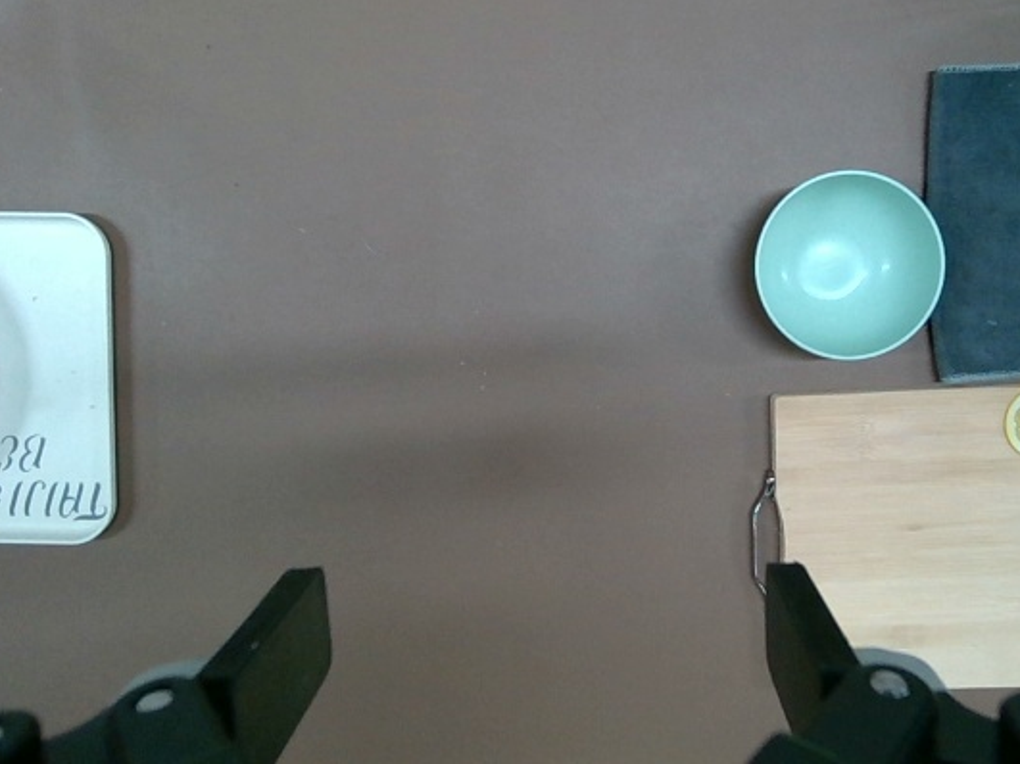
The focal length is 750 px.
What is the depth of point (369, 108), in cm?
57.5
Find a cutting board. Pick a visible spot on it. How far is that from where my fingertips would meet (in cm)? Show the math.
Where the fingertips would meet: pixel (548, 576), depth ≈ 16.4 cm
Cutting board: pixel (946, 544), depth ≈ 56.9 cm
Ahead = object depth - fingertip depth = 56.9 - 16.4 = 40.5 cm
Right of the fingertips ≈ 27.9 cm
Down from the fingertips ≈ 12.4 cm
Total distance = √(ahead² + right² + down²) = √(40.5² + 27.9² + 12.4²) = 50.7 cm
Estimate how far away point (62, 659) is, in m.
0.60
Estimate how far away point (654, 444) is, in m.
0.58
